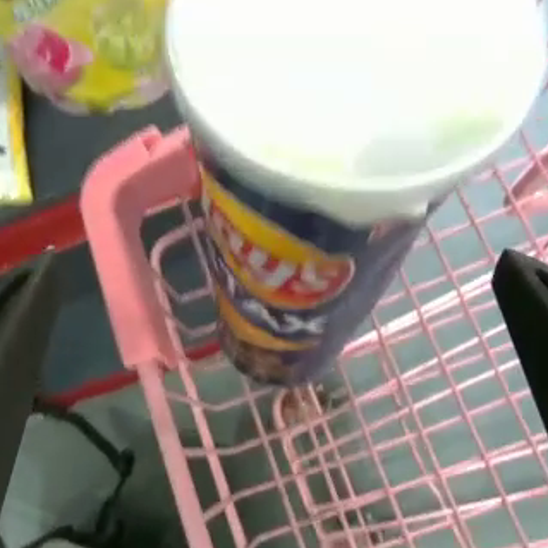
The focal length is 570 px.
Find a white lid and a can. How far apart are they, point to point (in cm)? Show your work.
White lid: pixel (358, 83), depth ≈ 9.5 cm
Can: pixel (330, 170), depth ≈ 9.3 cm
Difference in the image plane ≈ 1.6 cm
Depth difference = 9.5 − 9.3 = 0.2 cm
Straight-line distance = √(difference in the image plane² + depth difference²) = √(1.6² + 0.2²) = 1.6 cm
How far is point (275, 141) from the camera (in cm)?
9.5
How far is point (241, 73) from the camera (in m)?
0.098
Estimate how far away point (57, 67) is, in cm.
41.4
